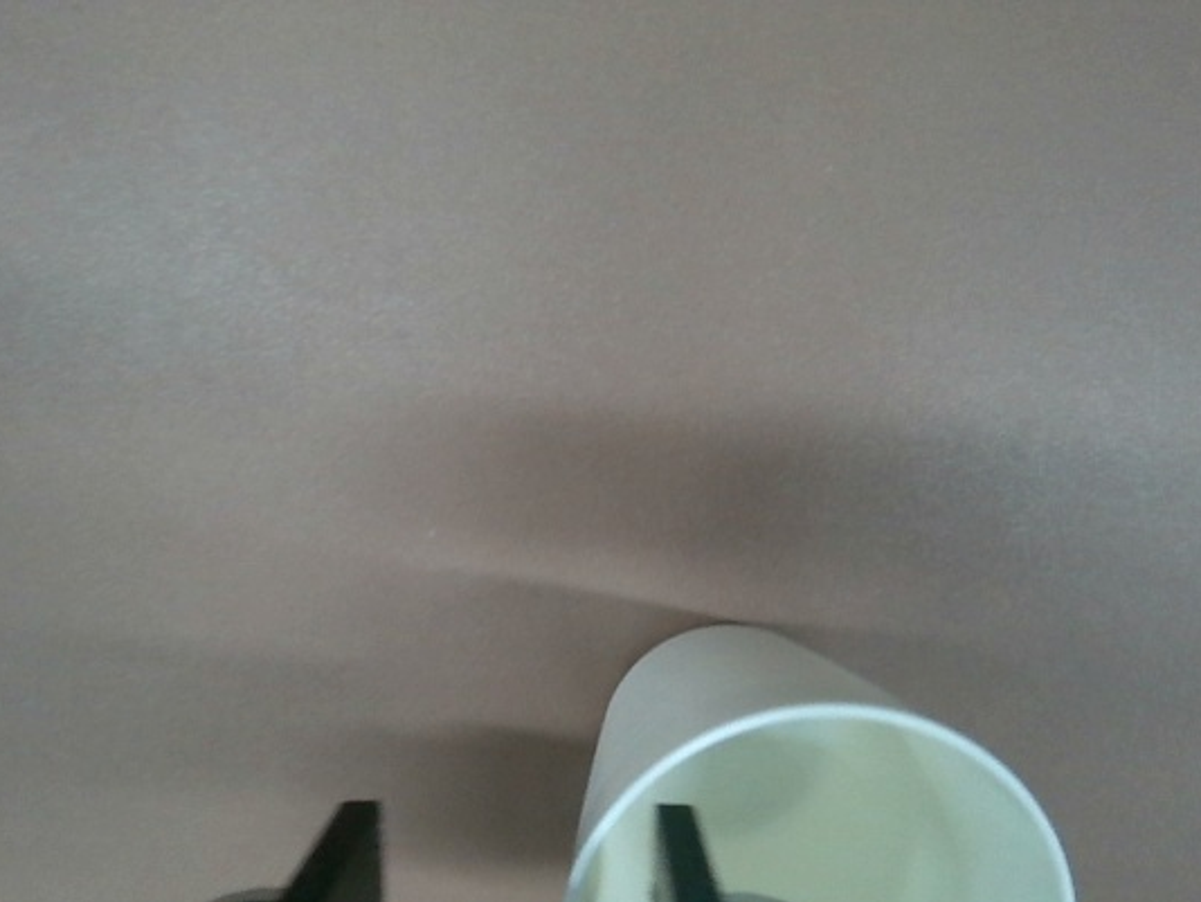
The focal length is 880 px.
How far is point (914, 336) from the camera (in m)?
0.193
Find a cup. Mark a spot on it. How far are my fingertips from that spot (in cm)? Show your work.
Where the fingertips would meet: pixel (514, 879), depth ≈ 16.4 cm
Cup: pixel (844, 808), depth ≈ 19.2 cm
Forward = object depth - fingertip depth = 19.2 - 16.4 = 2.8 cm
Right of the fingertips ≈ 7.1 cm
Down from the fingertips ≈ -0.5 cm
Distance = sqrt(forward^2 + right^2 + down^2) = sqrt(2.8^2 + 7.1^2 + (-0.5)^2) = 7.6 cm
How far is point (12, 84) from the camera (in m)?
0.178
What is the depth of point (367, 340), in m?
0.190
